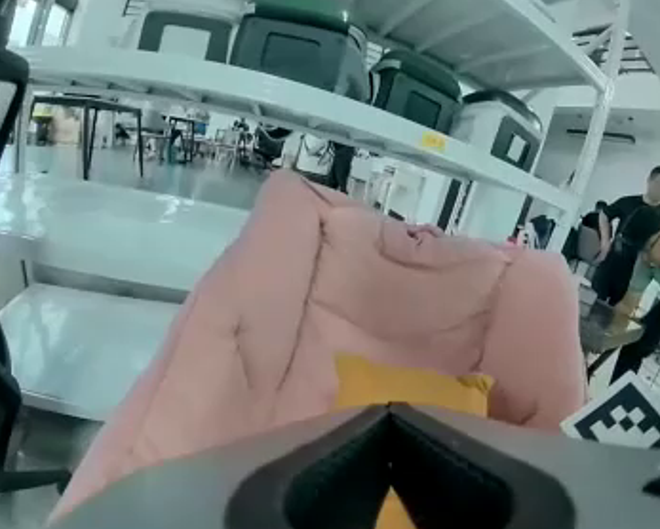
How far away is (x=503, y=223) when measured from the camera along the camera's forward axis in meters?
1.21

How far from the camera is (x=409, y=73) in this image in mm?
652

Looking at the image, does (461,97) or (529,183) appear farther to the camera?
(461,97)

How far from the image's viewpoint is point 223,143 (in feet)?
15.37

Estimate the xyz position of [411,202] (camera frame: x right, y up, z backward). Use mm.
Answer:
(1033, 797, -3497)

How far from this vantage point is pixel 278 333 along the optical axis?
0.47 metres

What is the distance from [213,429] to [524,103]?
1.14 meters

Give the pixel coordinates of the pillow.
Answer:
(413, 383)

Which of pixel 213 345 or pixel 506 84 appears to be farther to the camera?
pixel 506 84

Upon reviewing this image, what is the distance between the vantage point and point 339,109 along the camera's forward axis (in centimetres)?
49.5

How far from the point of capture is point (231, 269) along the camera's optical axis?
1.434 ft

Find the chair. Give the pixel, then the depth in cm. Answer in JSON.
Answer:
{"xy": [339, 280], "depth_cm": 51.4}

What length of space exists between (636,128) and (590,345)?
152.61 inches

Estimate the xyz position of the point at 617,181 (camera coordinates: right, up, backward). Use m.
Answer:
(3.735, 1.099, -2.551)

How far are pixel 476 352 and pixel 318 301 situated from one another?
312mm

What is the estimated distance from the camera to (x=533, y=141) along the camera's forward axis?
753mm

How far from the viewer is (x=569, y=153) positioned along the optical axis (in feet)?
10.30

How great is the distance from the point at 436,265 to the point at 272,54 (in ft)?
1.84

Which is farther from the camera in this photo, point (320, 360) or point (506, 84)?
point (506, 84)
